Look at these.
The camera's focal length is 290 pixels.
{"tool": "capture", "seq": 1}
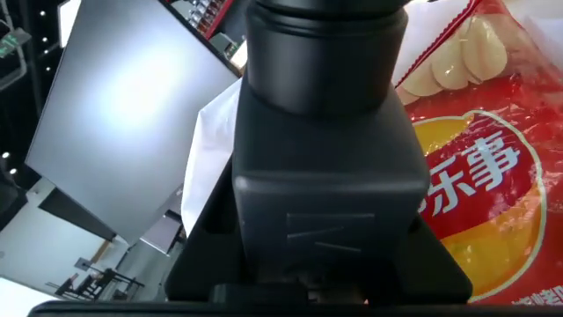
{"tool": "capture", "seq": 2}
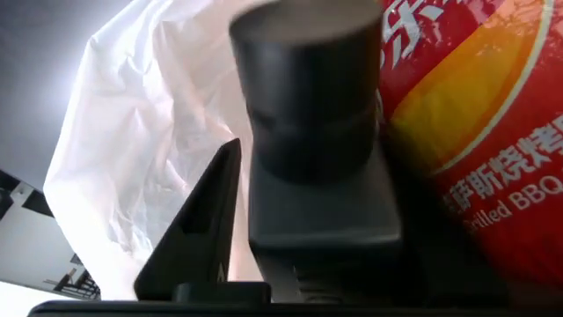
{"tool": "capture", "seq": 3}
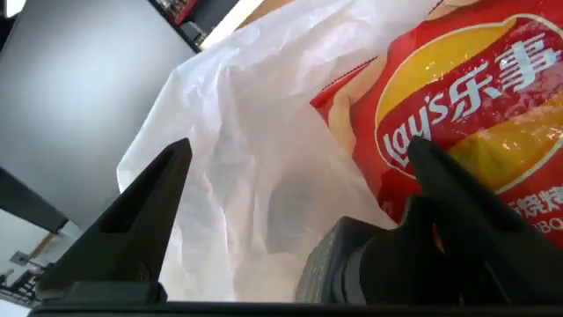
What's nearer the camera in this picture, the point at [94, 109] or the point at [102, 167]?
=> the point at [94, 109]
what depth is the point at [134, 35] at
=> 35.9 cm
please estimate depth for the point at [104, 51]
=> 37.9 cm
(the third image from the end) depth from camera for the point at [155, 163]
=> 49.4 cm
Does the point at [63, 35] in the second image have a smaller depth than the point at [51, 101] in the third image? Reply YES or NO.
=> YES
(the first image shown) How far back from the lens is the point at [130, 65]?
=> 38.3 cm
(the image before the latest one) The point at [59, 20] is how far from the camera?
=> 31.0 cm
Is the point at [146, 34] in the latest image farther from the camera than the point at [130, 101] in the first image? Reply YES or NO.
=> NO
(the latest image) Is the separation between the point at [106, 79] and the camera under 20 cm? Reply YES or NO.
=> NO
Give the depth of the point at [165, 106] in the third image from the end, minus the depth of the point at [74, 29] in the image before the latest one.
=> 10.0 cm
